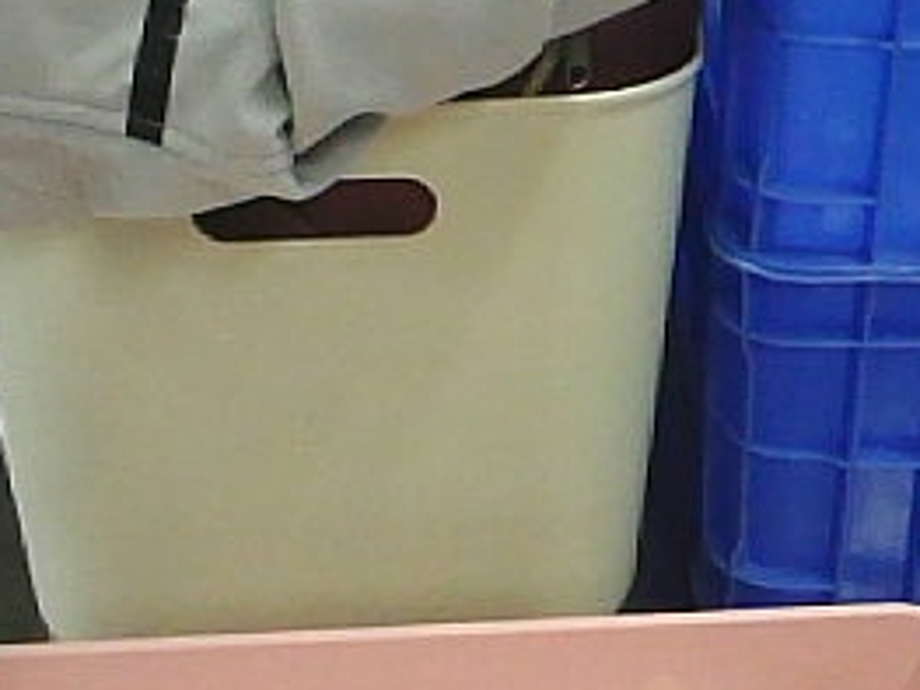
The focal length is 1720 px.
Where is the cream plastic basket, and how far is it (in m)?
(466, 415), 0.586 m
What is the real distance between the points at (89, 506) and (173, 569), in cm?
3.8
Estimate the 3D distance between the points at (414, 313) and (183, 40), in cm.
16.6
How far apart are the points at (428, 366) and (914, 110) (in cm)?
18.0
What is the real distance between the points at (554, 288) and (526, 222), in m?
0.026
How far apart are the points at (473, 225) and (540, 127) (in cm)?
4.0
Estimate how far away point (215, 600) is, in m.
0.613
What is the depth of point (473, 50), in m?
0.459
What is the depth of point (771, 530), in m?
0.633
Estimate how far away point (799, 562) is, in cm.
63.8
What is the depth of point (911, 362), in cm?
59.5
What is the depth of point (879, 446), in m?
0.611
